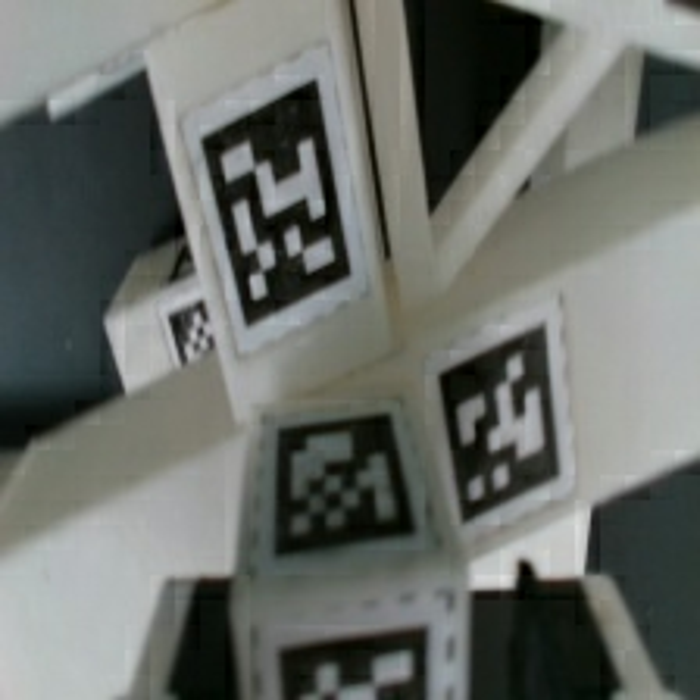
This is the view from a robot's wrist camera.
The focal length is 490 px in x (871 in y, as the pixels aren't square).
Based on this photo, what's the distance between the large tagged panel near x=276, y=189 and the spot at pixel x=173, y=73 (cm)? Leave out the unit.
2.0
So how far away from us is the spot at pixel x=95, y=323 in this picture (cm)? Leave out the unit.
19.6
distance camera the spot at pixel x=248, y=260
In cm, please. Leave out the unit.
8.9
